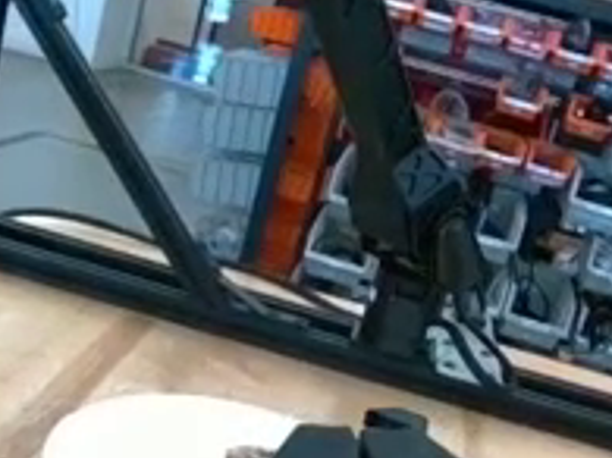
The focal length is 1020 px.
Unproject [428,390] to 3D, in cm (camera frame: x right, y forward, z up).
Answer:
(8.9, 75.4, -12.0)

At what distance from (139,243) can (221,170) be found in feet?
6.69

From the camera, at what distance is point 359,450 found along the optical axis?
0.311 ft

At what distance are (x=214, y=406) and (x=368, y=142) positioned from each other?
0.22m

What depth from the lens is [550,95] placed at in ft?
7.37

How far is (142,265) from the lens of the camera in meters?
0.80

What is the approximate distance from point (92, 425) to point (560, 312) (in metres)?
1.92

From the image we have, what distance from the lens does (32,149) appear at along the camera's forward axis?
329.1 cm

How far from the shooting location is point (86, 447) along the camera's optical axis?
51.1cm

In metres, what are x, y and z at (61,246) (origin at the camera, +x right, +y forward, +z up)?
(-0.194, 0.795, -0.014)

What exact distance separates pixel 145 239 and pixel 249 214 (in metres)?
1.96

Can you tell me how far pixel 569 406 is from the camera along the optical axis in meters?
0.77

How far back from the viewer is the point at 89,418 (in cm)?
53.3

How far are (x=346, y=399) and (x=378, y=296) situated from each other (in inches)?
3.54

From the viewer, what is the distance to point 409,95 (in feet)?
2.26

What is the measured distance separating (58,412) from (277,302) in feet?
0.88

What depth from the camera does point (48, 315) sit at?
0.71m

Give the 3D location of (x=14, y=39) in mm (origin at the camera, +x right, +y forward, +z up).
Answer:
(-235, 810, 151)
